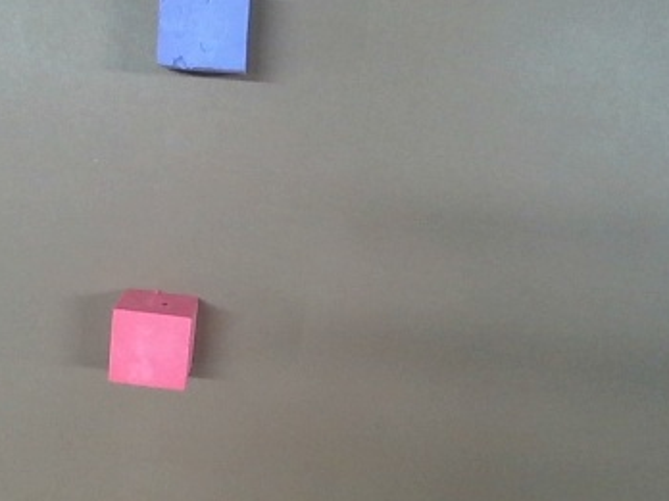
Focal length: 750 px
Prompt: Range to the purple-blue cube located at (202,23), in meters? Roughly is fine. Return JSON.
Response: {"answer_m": 0.51}

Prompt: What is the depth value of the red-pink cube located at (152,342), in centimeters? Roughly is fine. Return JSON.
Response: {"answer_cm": 55}

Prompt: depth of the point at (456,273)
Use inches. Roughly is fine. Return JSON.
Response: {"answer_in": 24}

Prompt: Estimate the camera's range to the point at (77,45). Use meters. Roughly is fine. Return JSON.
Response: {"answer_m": 0.56}

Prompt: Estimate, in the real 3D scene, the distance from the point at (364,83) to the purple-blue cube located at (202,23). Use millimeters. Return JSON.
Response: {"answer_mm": 138}

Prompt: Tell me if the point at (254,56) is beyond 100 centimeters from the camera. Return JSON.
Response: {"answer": false}

